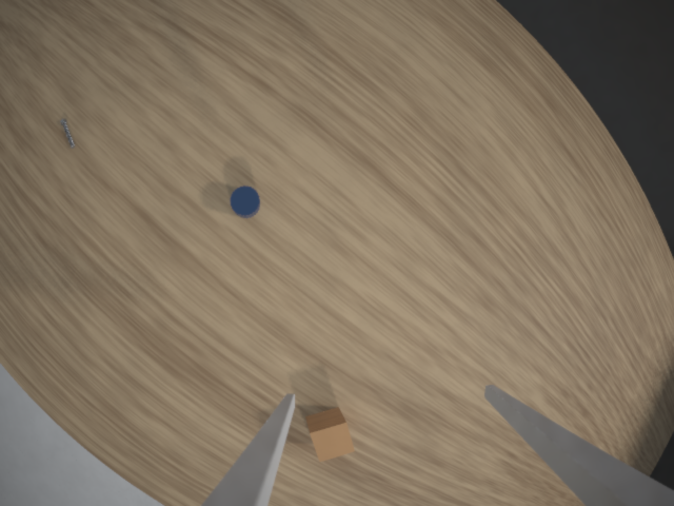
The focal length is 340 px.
Prompt: Depth estimate for the block near (330,434), please.
Response: ~231 mm.

Prompt: Looking at this photo, what's the depth of the spot at pixel (619,407)?
Response: ~351 mm.

Prompt: Report the point-to-point distance between the block near (330,434) and the bolt near (67,133).
Response: ~334 mm.

Prompt: What's farther from the viewpoint: the spot at pixel (509,382) or the bolt near (67,133)?
Response: The spot at pixel (509,382).

Prompt: Tell me which of the cap near (245,201) and the spot at pixel (467,309) is more distant from the lens.
Response: The spot at pixel (467,309).

